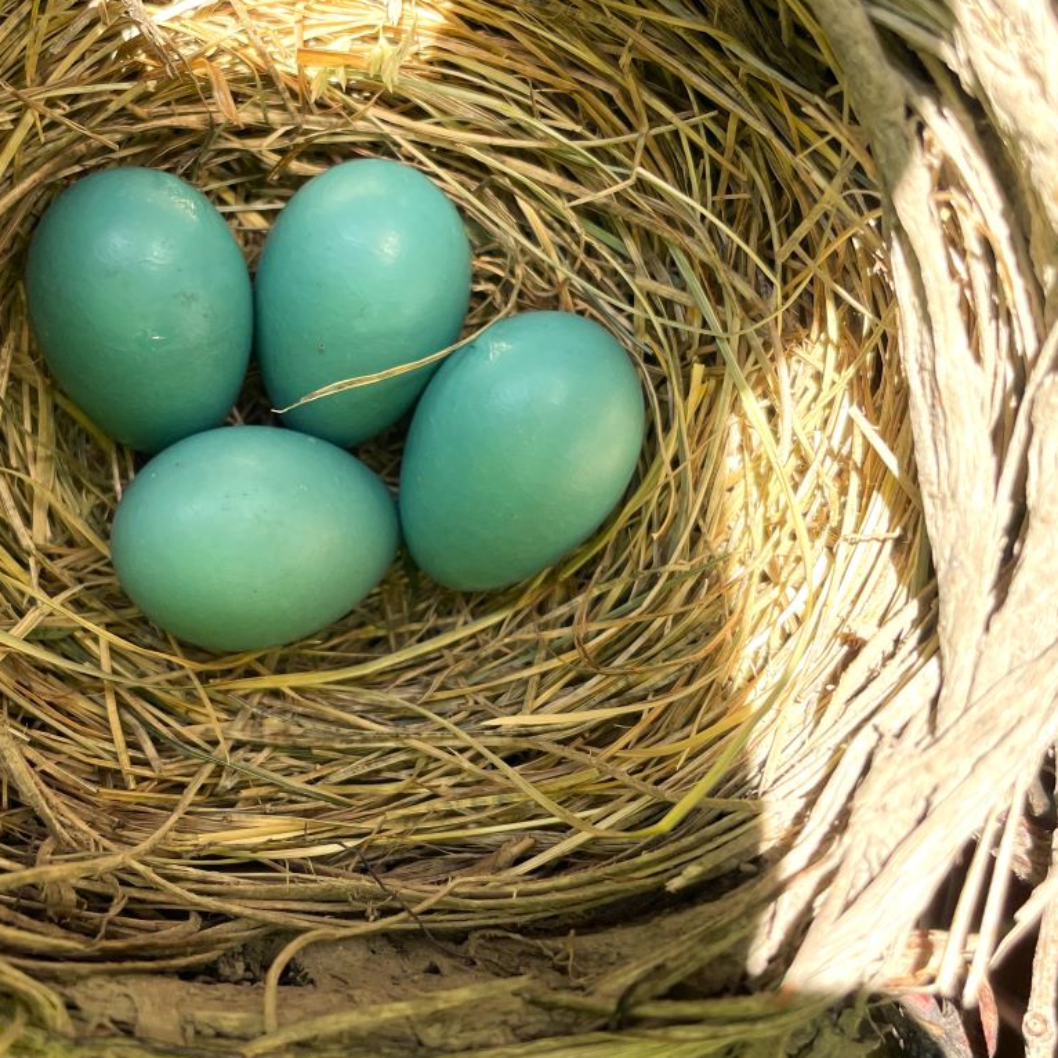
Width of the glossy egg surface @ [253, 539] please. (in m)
It's about 0.022 metres across.
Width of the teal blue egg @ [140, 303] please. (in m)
It's about 0.022 metres across.
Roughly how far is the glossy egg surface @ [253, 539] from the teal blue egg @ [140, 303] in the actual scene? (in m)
Looks like 0.026 metres.
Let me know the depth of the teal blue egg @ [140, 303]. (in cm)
18.1 centimetres from the camera.
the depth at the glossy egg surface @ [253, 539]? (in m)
It's about 0.179 metres away.
